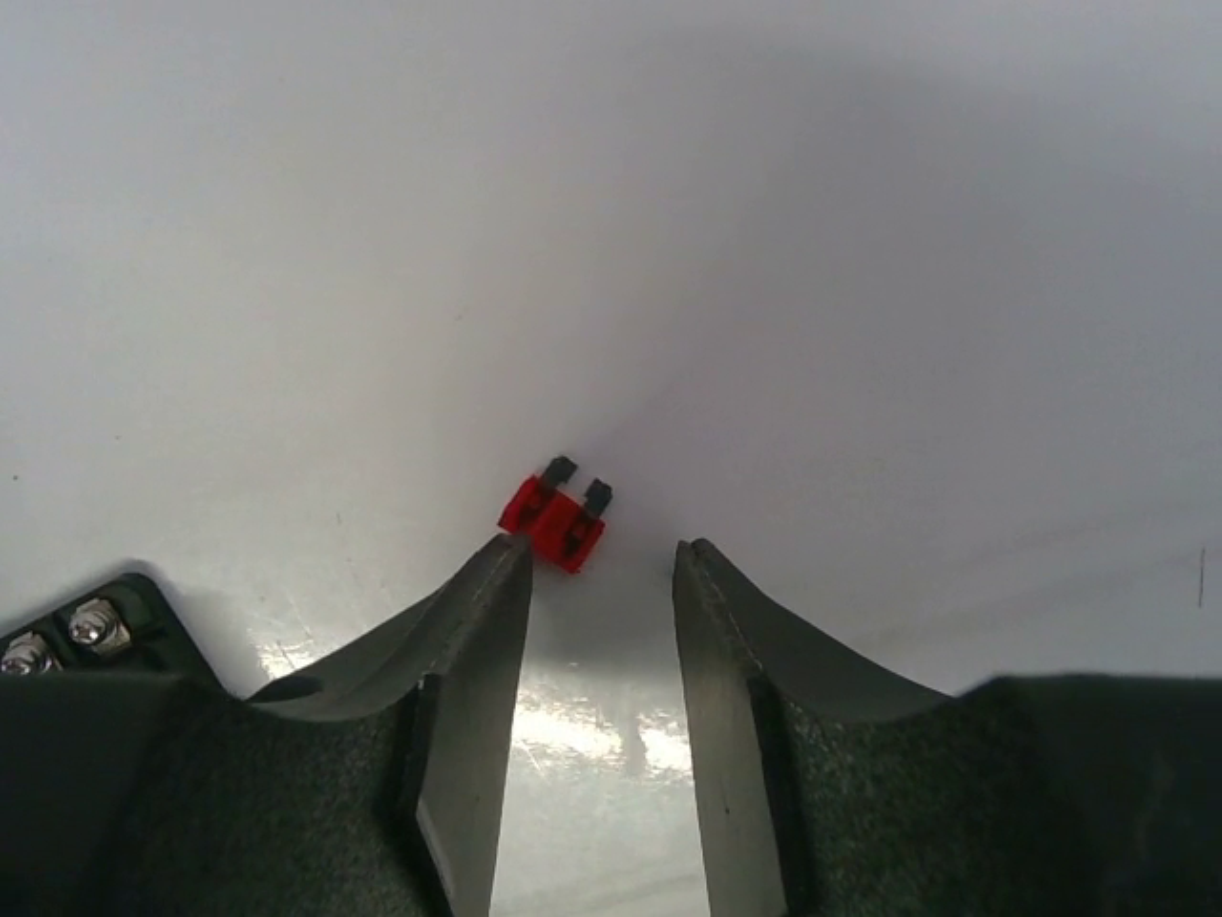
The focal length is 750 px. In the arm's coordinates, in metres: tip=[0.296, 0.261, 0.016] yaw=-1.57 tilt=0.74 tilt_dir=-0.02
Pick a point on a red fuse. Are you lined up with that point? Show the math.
Red fuse: at (566, 530)
Where the gripper would land, going straight down: (588, 553)
Error right in the image ≈ -0.004 m
Error up in the image ≈ 0.005 m
Image right, in the arm's axes = (cos(yaw), sin(yaw)) = (cos(-1.57), sin(-1.57)) = (0.001, -1.000)
Image up, in the arm's axes = (-sin(yaw), cos(yaw)) = (1.000, 0.001)
Move = error right × image right + error up × image up = -0.004 × (0.001, -1.000) + 0.005 × (1.000, 0.001) = (0.005, 0.004) m
Target = tip + move = (0.296, 0.261) + (0.005, 0.004) = (0.301, 0.265) m
Distance to move = √(0.005² + 0.004²) = 0.006 m
Lined up (within 0.02 m)? 0.006 < 0.02, so yes
